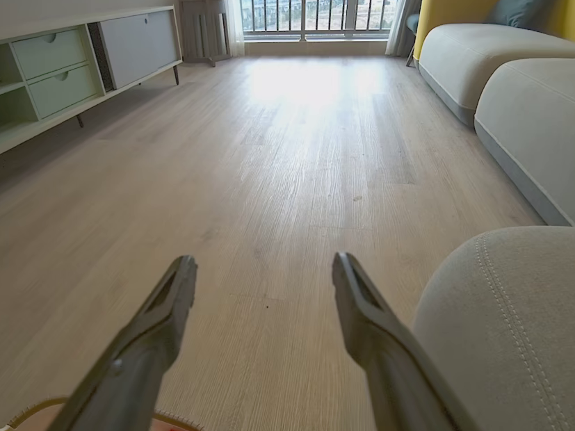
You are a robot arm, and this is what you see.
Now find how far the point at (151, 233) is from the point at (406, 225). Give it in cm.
75.0cm
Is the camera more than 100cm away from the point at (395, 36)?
yes
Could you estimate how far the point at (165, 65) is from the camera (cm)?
226.3cm
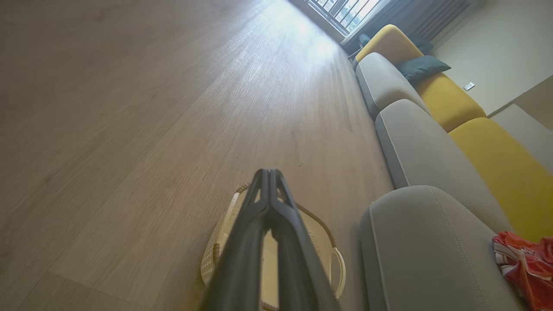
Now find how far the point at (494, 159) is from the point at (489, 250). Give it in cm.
129.9cm
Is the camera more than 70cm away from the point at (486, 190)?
yes
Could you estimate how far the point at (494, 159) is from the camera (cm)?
139.1cm
